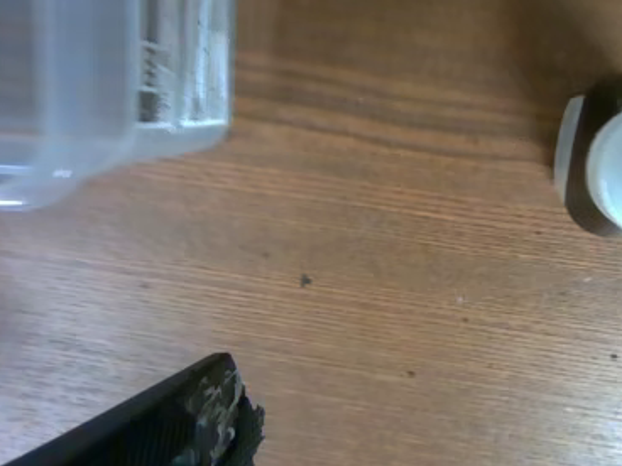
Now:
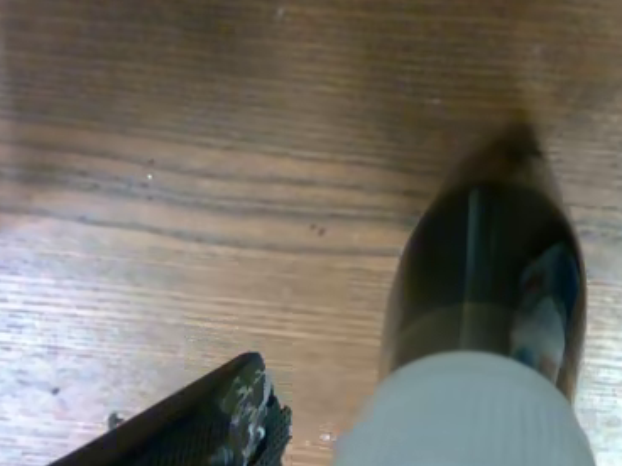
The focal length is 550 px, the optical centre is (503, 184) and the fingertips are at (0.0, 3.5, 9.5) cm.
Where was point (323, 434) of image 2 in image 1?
[457, 297]
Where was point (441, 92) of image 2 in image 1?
[567, 49]
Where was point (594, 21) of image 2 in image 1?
out of view
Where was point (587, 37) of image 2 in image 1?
out of view
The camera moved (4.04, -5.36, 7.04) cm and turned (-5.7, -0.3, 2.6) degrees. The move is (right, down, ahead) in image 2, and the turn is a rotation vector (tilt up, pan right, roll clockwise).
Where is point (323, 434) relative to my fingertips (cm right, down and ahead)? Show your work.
In image 1: (457, 297)
Lens distortion: small
With the camera's turn undone = (457, 297) rotated by (5.7, 0.3, -2.6) degrees = (464, 243)
Disparity in y = 243 - 434 = -191 px
Pixels from centre = 243 - 184 = 59 px
Depth = (focal length × move down - pixels from centre × move ahead) / disparity = (550 × (-5.36) - 59 × 7.04) / (-191) = (-2948 - 415.36) / (-191) = -3363.36 / (-191) = 17.6 cm
Right of the camera = (x - centre x) × depth / focal length = (323 - 503) × 17.6 / 550 = -5.8 cm
Down from the camera = (y - centre y) × depth / focal length = (434 - 184) × 17.6 / 550 = 8.0 cm
Offset = (right, down, depth) - fingertips = (-5.8, 8.0, 17.6) - (0.0, 3.5, 9.5) = (-5.8, 4.5, 8.1) cm
If I closed now, would that point be between the fingertips? no
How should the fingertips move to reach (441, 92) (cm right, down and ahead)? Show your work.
In image 1: (567, 49)
Lens distortion: small
With the camera's turn undone = (567, 49) rotated by (5.7, 0.3, -2.6) degrees = (564, -14)
Disparity in x = 564 - 441 = 123 px
Pixels from centre = 564 - 503 = 61 px
Depth = (focal length × move right - pixels from centre × move ahead) / disparity = (550 × 4.04 - 61 × 7.04) / 123 = (2222 - 429.44) / 123 = 1792.56 / 123 = 14.6 cm
Right of the camera = (x - centre x) × depth / focal length = (441 - 503) × 14.6 / 550 = -1.6 cm
Down from the camera = (y - centre y) × depth / focal length = (92 - 184) × 14.6 / 550 = -2.4 cm
Offset = (right, down, depth) - fingertips = (-1.6, -2.4, 14.6) - (0.0, 3.5, 9.5) = (-1.6, -5.9, 5.1) cm
If I closed now, would that point be between the fingertips? no
